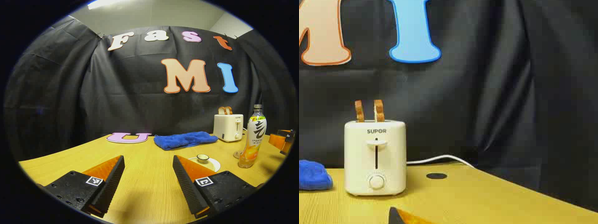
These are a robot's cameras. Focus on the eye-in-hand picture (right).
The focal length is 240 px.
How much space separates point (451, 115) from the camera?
2.637 ft

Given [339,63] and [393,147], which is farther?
[339,63]

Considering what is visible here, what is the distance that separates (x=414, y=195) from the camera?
0.485 metres

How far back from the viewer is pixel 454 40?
80.3 cm

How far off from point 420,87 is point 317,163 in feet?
1.378

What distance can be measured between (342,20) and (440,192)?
0.647m

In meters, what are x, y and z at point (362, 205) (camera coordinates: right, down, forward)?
(-0.150, 0.207, 0.396)

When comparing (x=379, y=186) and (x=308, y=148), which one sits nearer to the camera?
(x=379, y=186)

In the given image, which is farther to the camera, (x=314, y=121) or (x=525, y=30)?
(x=525, y=30)

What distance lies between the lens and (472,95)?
829 millimetres

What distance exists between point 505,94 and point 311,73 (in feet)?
2.248

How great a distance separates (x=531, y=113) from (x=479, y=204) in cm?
56.8

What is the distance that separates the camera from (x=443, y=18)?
793 millimetres

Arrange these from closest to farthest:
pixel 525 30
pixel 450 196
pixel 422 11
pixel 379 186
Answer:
pixel 379 186, pixel 450 196, pixel 422 11, pixel 525 30

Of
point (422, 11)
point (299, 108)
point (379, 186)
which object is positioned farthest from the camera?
point (422, 11)

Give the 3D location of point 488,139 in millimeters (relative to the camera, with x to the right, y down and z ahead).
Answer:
(152, 111, 851)

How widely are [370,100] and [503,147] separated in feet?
1.720

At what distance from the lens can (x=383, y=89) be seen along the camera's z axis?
72.6 cm

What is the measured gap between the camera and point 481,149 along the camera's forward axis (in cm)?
84.7

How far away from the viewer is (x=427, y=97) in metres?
0.768

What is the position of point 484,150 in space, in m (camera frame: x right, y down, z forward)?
(0.138, 0.151, 0.849)

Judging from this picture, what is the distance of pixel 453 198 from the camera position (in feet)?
1.572

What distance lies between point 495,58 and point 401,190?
0.629m
